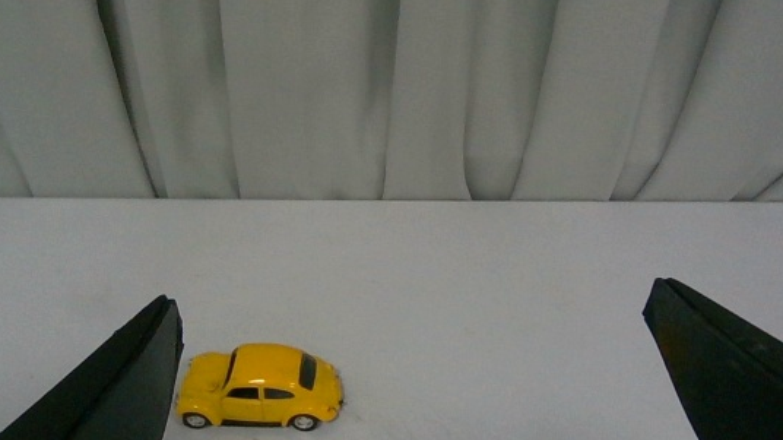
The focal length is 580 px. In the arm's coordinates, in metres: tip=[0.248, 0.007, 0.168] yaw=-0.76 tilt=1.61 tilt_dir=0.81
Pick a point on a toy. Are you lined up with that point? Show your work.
Toy: at (262, 385)
Going straight down, the gripper lands: below the picture
Error right in the picture ≈ -0.061 m
Error up in the picture ≈ 0.178 m
Picture right, in the arm's axes = (cos(yaw), sin(yaw)) = (cos(-0.76), sin(-0.76)) = (0.725, -0.689)
Picture up, in the arm's axes = (-sin(yaw), cos(yaw)) = (0.689, 0.725)
Move = error right × picture right + error up × picture up = -0.061 × (0.725, -0.689) + 0.178 × (0.689, 0.725) = (0.078, 0.171) m
New position = tip + move = (0.248, 0.007) + (0.078, 0.171) = (0.326, 0.178) m
Length of the move = √(0.078² + 0.171²) = 0.188 m
Lined up (within 0.02 m)? 0.188 ≥ 0.02, so no
